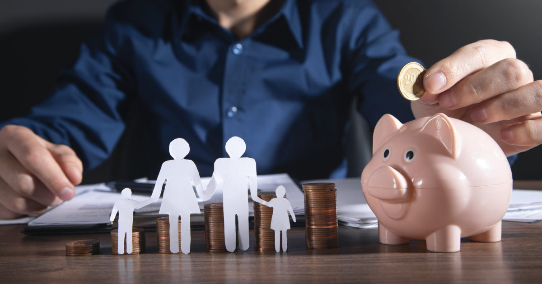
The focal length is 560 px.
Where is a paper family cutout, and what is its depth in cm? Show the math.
Location: (188, 204)
Endpoints: (114, 203), (284, 194)
Size in the image = √((284 - 114)² + (203 - 194)²) = 170 px
True size ≈ 10.1 cm
Distance from the camera = focal length × true size / size in the image = 560 × 10.1 / 170 = 33.3 cm
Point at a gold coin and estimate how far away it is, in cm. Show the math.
Location: (411, 81)
Endpoints: (411, 100), (412, 62)
Size in the image = √((412 - 411)² + (100 - 62)²) = 38 px
True size ≈ 2.5 cm
Distance from the camera = focal length × true size / size in the image = 560 × 2.5 / 38 = 36.8 cm
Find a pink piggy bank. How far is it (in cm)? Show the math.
Location: (436, 183)
Endpoints: (371, 160), (506, 206)
Size in the image = √((506 - 371)² + (206 - 160)²) = 143 px
True size ≈ 8.0 cm
Distance from the camera = focal length × true size / size in the image = 560 × 8.0 / 143 = 31.3 cm
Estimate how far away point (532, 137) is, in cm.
38.9
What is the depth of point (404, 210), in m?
0.311
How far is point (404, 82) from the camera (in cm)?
36.7
